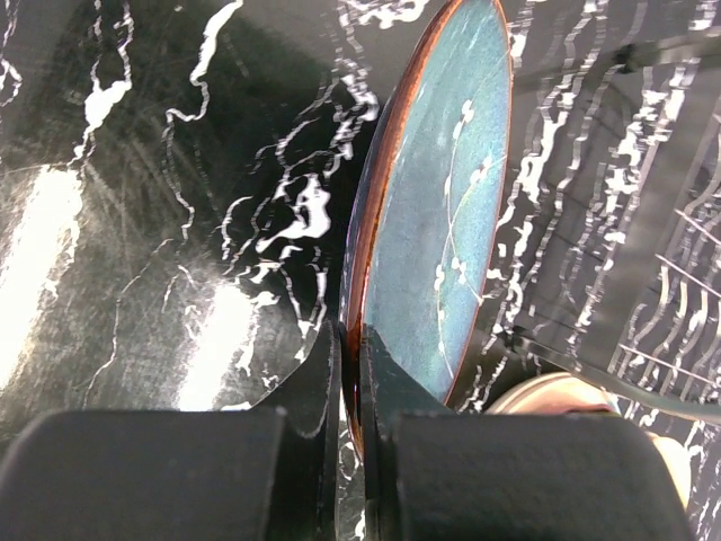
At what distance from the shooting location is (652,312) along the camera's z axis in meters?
0.464

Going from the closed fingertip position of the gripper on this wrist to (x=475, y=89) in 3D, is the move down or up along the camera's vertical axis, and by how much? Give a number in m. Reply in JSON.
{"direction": "up", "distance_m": 0.109}

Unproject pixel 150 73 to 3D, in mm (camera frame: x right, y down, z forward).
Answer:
(-110, -105, 227)

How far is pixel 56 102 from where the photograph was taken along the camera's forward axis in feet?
0.697

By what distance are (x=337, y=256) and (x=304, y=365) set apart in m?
0.191

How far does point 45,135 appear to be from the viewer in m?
0.213

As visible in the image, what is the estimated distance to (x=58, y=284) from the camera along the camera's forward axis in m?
0.229

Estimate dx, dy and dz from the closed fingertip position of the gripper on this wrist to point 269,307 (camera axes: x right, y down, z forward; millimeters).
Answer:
(-57, 1, 132)

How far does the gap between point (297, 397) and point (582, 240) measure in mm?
379

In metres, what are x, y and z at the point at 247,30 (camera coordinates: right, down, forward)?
(-0.064, -0.135, 0.242)

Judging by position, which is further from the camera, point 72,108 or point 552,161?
point 552,161

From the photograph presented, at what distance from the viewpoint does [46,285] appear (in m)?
0.227

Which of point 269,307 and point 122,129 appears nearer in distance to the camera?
point 122,129

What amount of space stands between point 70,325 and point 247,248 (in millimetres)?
103

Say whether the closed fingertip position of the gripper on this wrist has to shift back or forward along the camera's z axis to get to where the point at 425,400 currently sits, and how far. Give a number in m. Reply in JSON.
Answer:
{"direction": "back", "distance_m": 0.068}

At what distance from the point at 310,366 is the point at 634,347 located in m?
0.473

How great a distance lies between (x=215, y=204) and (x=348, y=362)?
167 mm

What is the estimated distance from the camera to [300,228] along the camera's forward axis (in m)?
0.279

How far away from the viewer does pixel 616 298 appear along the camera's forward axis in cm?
33.0

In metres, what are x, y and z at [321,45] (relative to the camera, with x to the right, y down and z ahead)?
(-0.024, -0.136, 0.260)

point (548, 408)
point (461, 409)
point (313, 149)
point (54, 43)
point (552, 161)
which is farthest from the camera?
point (548, 408)

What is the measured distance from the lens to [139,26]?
22.0 centimetres

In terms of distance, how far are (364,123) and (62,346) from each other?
0.218 m

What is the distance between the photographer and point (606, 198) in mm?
396

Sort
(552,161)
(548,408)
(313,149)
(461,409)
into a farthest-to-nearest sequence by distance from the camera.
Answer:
1. (548,408)
2. (552,161)
3. (313,149)
4. (461,409)

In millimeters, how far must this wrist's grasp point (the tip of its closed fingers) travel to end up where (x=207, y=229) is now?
145

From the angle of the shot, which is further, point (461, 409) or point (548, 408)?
point (548, 408)
